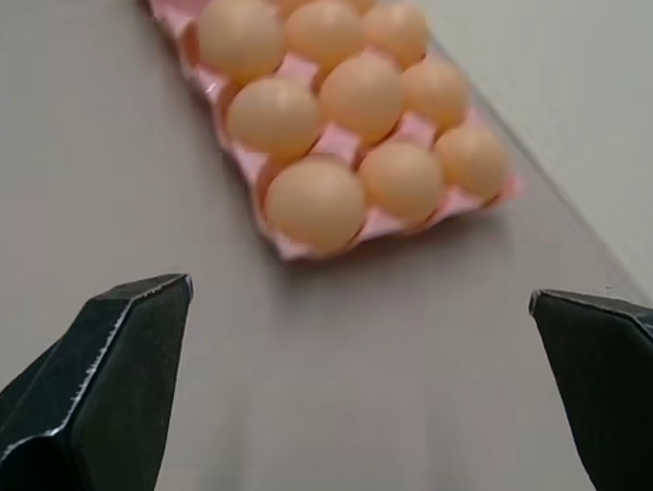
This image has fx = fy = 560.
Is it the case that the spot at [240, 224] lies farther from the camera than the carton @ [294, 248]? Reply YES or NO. YES
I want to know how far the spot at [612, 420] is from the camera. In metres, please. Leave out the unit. 0.076
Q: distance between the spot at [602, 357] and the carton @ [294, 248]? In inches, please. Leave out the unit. 6.1
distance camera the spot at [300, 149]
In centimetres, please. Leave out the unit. 24.5
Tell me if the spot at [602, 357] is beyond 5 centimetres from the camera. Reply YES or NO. YES
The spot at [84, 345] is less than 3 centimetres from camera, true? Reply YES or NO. NO
